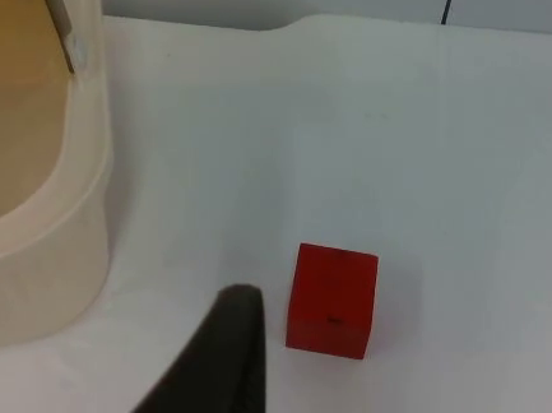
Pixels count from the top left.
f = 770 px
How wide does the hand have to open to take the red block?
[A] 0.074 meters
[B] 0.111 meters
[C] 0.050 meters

C

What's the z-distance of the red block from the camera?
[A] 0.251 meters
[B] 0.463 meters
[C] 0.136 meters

B

